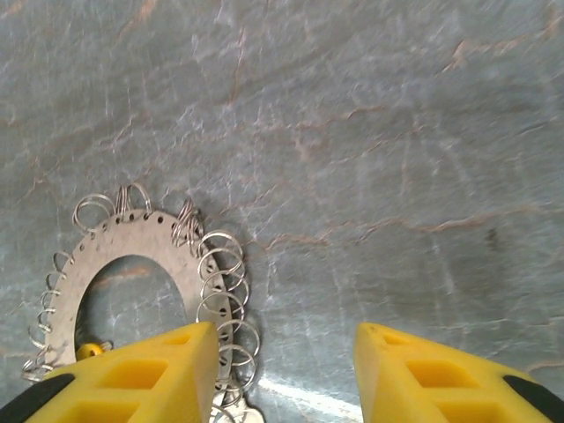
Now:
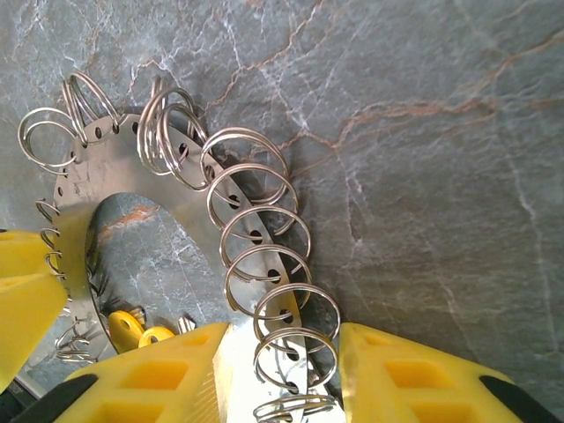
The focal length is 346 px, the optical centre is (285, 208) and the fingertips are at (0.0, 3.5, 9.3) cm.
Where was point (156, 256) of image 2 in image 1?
[141, 301]
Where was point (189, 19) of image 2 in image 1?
[209, 176]
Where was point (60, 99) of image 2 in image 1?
[107, 191]
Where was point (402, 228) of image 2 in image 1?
[290, 291]
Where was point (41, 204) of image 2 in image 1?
[59, 254]
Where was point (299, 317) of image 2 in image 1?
[233, 338]
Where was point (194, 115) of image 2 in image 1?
[200, 220]
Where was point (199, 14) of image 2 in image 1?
[215, 176]
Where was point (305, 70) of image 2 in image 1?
[260, 213]
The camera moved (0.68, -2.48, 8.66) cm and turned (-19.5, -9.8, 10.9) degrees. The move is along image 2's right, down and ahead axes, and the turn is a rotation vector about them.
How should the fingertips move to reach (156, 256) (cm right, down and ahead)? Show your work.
Match in image 1: (141, 301)
Lens distortion: small
Corrected for the turn = (141, 301) rotated by (19.5, 9.8, -10.9) degrees = (218, 198)
Disparity in x = 218 − 156 = 62 px
Pixels from centre = 218 − 285 = -67 px
Depth = (focal length × move right − pixels from centre × move ahead) ÷ disparity = (346 × 0.68 − (-67) × 8.66) ÷ 62 = (235.28 − (-580.22)) ÷ 62 = 815.5 ÷ 62 = 13.2 cm
Right of the camera = (x − centre x) × depth ÷ focal length = (156 − 285) × 13.2 ÷ 346 = -4.9 cm
Down from the camera = (y − centre y) × depth ÷ focal length = (256 − 208) × 13.2 ÷ 346 = 1.8 cm
Offset = (right, down, depth) − fingertips = (-4.9, 1.8, 13.2) − (0.0, 3.5, 9.3) = (-4.9, -1.7, 3.9) cm
Would the fingertips close on that exact spot? no
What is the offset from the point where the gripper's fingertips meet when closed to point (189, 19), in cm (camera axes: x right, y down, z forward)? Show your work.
Match in image 1: (209, 176)
Lens distortion: small
Corrected for the turn = (209, 176) rotated by (19.5, 9.8, -10.9) degrees = (249, 62)
Disparity in x = 249 − 189 = 60 px
Pixels from centre = 249 − 285 = -36 px
Depth = (focal length × move right − pixels from centre × move ahead) ÷ disparity = (346 × 0.68 − (-36) × 8.66) ÷ 60 = (235.28 − (-311.76)) ÷ 60 = 547.04 ÷ 60 = 9.1 cm
Right of the camera = (x − centre x) × depth ÷ focal length = (189 − 285) × 9.1 ÷ 346 = -2.5 cm
Down from the camera = (y − centre y) × depth ÷ focal length = (19 − 208) × 9.1 ÷ 346 = -5.0 cm
Offset = (right, down, depth) − fingertips = (-2.5, -5.0, 9.1) − (0.0, 3.5, 9.3) = (-2.5, -8.5, -0.2) cm
Would the fingertips close on that exact spot? no
